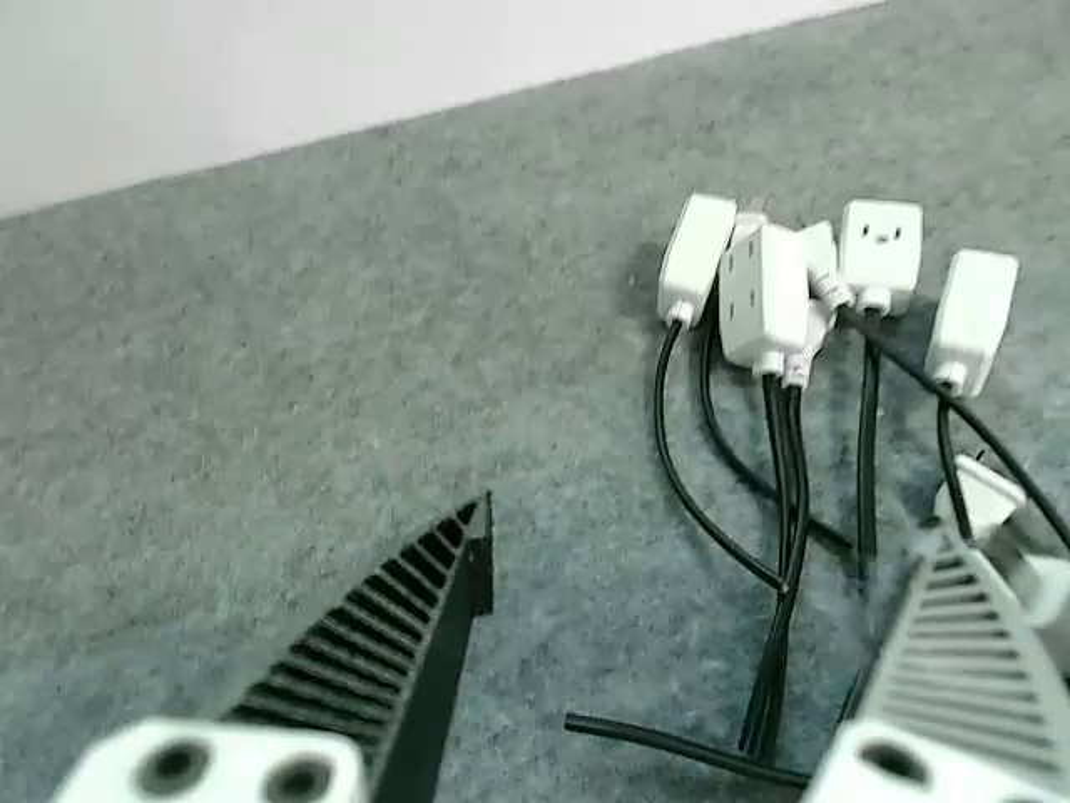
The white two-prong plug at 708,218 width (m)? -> Around 0.02 m across.
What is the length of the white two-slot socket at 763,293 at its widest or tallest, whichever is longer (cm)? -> It's about 5 cm long.
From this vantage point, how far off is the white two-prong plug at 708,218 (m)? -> 0.30 m or so.
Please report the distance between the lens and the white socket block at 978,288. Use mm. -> Somewhere near 259 mm.
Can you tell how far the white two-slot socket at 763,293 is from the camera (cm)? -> 27 cm or so.
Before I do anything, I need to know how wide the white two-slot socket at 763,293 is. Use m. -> Roughly 0.03 m.
